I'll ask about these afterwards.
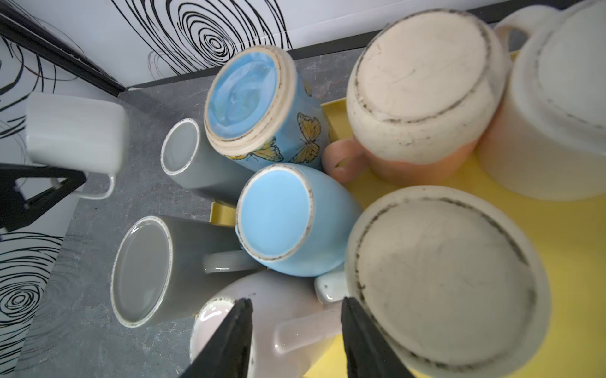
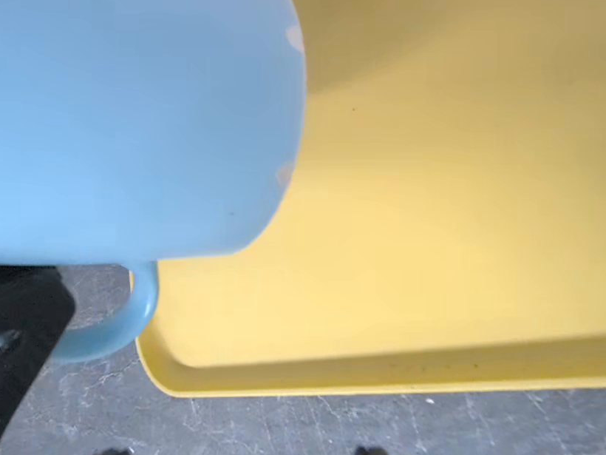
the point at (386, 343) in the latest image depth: 7.8 in.
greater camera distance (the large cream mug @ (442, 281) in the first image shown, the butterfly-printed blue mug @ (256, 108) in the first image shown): The butterfly-printed blue mug.
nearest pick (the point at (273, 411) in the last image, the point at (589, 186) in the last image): The point at (589, 186) in the last image.
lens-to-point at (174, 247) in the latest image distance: 4.6 in.
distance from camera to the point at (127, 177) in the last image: 3.9 in.
